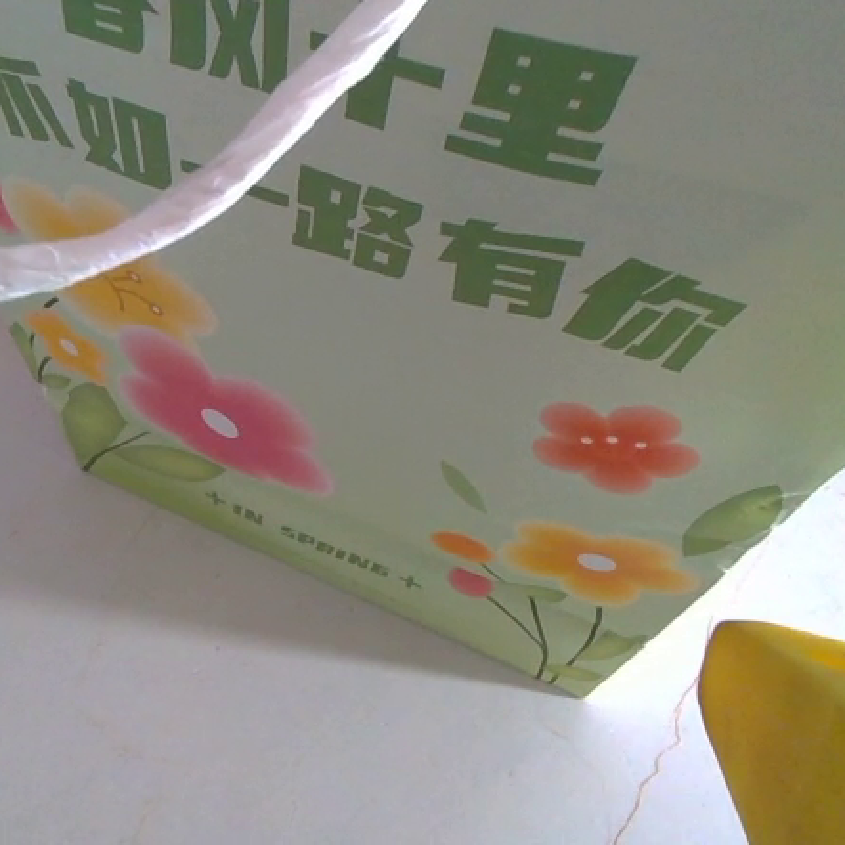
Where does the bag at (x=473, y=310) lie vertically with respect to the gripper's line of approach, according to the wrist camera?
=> 1.1 inches up
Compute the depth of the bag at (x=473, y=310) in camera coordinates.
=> approximately 5.0 inches
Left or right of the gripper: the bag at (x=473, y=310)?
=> right
